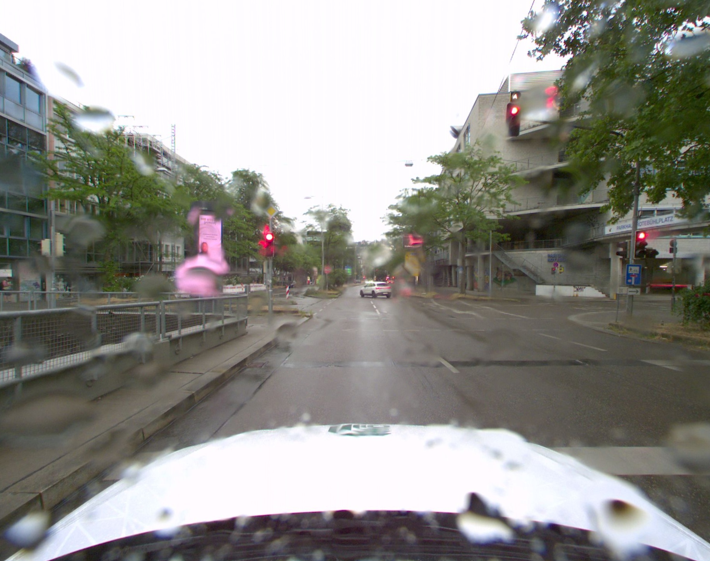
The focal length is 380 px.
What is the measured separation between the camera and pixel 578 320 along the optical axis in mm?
14544

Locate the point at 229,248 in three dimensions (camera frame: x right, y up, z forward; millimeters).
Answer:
(-16973, 4269, 50841)

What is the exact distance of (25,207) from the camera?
1048 inches

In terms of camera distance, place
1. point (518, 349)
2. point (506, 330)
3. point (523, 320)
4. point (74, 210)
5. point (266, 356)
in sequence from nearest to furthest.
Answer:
point (266, 356) < point (518, 349) < point (506, 330) < point (523, 320) < point (74, 210)

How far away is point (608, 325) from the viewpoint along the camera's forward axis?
1244 cm

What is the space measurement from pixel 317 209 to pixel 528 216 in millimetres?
24817

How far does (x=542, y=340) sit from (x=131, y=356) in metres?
9.41

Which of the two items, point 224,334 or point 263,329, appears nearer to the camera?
point 224,334

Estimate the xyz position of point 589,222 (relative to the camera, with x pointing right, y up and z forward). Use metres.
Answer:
(24.25, 5.94, 38.79)

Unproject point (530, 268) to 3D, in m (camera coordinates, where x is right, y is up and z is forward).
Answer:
(18.89, 1.28, 40.45)

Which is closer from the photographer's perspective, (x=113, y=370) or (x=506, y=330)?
(x=113, y=370)

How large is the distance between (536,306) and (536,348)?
17.3 metres

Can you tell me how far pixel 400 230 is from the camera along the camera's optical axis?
48908mm

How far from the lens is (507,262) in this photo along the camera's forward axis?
41.7 meters

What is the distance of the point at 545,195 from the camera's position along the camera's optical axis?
41.3 meters

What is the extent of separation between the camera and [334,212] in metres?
46.0

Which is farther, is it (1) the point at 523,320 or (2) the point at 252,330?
(1) the point at 523,320

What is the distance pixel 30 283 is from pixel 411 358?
105 feet

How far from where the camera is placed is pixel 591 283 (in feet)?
120

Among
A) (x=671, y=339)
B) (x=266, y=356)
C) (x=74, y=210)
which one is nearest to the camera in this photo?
(x=266, y=356)

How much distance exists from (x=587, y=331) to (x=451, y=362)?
7.12 meters

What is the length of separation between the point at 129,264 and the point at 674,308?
43652 millimetres

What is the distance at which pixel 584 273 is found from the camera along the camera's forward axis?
37.1 m
